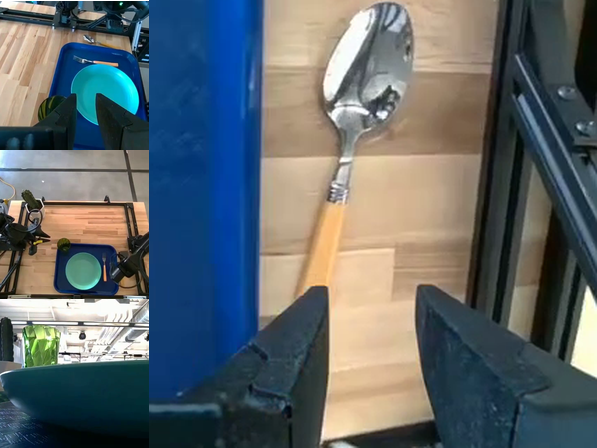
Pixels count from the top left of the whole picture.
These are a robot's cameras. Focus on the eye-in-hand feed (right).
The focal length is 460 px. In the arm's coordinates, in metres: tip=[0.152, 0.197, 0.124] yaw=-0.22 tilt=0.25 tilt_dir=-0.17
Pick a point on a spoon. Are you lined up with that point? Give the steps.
Spoon: pixel (355, 112)
Where the gripper would land: (289, 176)
Gap right in the image ≈ 0.033 m
Gap up in the image ≈ 0.031 m
Image right, in the arm's axes = (cos(yaw), sin(yaw)) = (cos(-0.22), sin(-0.22)) = (0.976, -0.218)
Image up, in the arm's axes = (-sin(yaw), cos(yaw)) = (0.218, 0.976)
Move = gap right × image right + gap up × image up = 0.033 × (0.976, -0.218) + 0.031 × (0.218, 0.976) = (0.039, 0.023) m
Goal = tip + move = (0.152, 0.197) + (0.039, 0.023) = (0.191, 0.220) m
Length of the move = √(0.039² + 0.023²) = 0.045 m
Lined up (within 0.02 m)? 0.045 ≥ 0.02, so no
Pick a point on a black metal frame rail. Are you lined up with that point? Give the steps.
Black metal frame rail: pixel (578, 183)
Where the gripper would land: (289, 176)
Gap right in the image ≈ 0.120 m
Gap up in the image ≈ 0.005 m
Image right, in the arm's axes = (cos(yaw), sin(yaw)) = (cos(-0.22), sin(-0.22)) = (0.976, -0.218)
Image up, in the arm's axes = (-sin(yaw), cos(yaw)) = (0.218, 0.976)
Move = gap right × image right + gap up × image up = 0.120 × (0.976, -0.218) + 0.005 × (0.218, 0.976) = (0.118, -0.021) m
Goal = tip + move = (0.152, 0.197) + (0.118, -0.021) = (0.270, 0.176) m
Length of the move = √(0.118² + (-0.021)²) = 0.120 m
Lined up (within 0.02 m)? 0.120 ≥ 0.02, so no
